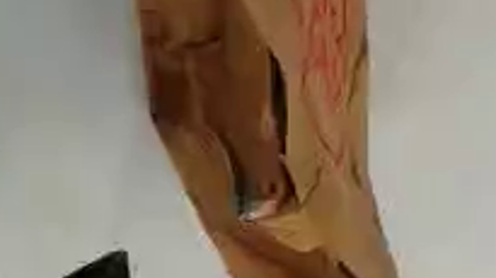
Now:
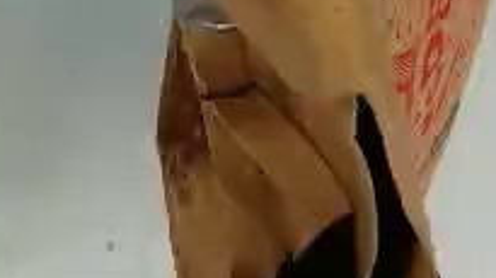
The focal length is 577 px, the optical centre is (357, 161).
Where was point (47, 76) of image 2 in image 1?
out of view
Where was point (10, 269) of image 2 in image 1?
out of view
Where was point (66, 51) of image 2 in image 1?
out of view
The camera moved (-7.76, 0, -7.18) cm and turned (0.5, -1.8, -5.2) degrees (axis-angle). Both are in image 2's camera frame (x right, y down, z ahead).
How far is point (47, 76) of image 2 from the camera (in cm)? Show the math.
Match in image 1: out of view, so can't triangulate
Estimated depth ~ 57.7 cm
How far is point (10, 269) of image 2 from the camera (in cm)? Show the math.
Match in image 1: out of view, so can't triangulate
Estimated depth ~ 63.7 cm
